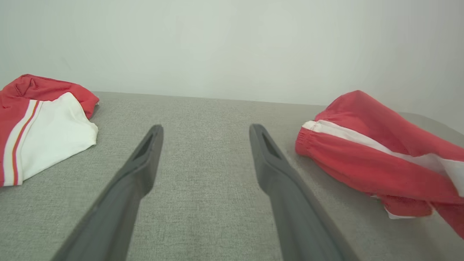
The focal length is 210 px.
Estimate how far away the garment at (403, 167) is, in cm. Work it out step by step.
Physical span ≈ 9.4 cm
Endpoints: (383, 204), (424, 130)
Span in pixels = sqrt((424 - 383)^2 + (204 - 130)^2) = 85 px
Depth = focal length * physical span / span in pixels = 210 * 9.4 / 85 = 23.2 cm
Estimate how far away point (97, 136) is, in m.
0.301
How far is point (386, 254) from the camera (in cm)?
19.7
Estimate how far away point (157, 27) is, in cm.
54.6
